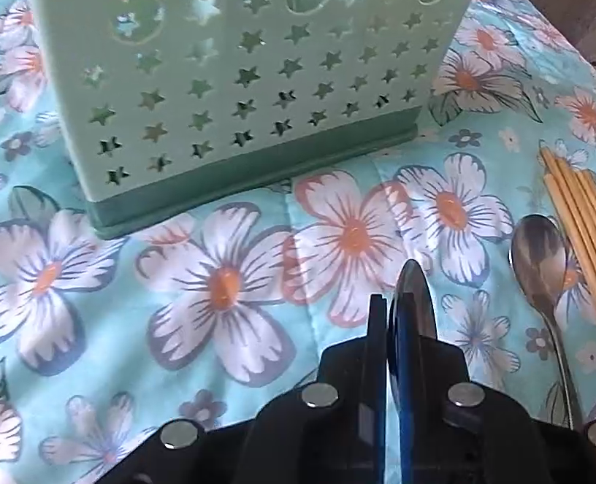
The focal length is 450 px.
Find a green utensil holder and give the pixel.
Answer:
[259, 55]

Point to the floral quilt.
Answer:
(23,317)

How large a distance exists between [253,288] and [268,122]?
0.070 meters

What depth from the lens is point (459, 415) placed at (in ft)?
0.239

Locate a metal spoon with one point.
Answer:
(417,299)

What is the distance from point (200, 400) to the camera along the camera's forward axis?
0.160 meters

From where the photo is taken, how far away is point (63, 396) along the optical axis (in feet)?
0.483

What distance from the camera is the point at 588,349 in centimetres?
18.8

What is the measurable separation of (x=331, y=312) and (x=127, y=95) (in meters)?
0.114

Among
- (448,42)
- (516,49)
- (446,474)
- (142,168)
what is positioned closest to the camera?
(446,474)

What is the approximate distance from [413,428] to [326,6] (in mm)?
139

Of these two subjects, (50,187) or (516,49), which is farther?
(516,49)

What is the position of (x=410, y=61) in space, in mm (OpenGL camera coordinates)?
(51, 86, -196)

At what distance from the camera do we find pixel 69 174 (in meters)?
0.195

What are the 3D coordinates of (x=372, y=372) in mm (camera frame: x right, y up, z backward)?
(15, -28, -91)

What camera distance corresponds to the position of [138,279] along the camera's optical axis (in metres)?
0.174

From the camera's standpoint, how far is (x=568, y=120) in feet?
0.884

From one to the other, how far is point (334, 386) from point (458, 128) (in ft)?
0.661

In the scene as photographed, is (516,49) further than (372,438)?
Yes

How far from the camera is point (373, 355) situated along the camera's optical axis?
9.8 cm
